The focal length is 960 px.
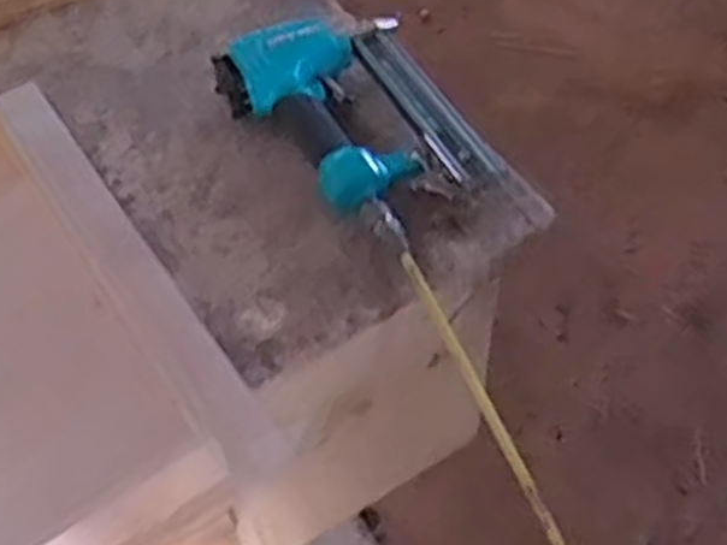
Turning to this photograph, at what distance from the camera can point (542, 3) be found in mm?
2125

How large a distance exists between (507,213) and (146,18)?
1.327ft

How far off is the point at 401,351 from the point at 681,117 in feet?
3.948

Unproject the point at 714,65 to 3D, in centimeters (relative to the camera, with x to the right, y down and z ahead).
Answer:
(73.0, -43.1, 200.1)

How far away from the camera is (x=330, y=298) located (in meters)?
0.727

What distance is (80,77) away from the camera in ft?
2.846

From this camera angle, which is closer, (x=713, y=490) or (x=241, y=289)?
(x=241, y=289)

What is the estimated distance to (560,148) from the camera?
6.056 feet

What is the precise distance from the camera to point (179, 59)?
0.882m

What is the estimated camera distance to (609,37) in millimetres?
2061

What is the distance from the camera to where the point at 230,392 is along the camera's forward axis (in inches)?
26.20

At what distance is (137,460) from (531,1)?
5.759 feet

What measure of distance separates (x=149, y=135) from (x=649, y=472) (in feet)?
3.362

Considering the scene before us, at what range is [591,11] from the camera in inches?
81.84

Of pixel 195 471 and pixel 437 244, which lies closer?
pixel 195 471

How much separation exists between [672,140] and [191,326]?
4.276ft

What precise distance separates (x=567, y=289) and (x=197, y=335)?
108.8 cm

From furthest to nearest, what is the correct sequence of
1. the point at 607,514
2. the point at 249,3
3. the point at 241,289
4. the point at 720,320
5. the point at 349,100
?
the point at 720,320 > the point at 607,514 > the point at 249,3 > the point at 349,100 > the point at 241,289

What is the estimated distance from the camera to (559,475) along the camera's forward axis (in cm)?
150.1

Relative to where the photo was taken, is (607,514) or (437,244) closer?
(437,244)

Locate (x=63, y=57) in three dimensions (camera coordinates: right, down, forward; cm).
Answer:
(-28.1, -20.2, 88.8)

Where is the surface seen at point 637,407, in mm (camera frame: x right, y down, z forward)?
(439, 215, 1573)

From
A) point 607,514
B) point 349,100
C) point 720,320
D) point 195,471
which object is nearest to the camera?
point 195,471
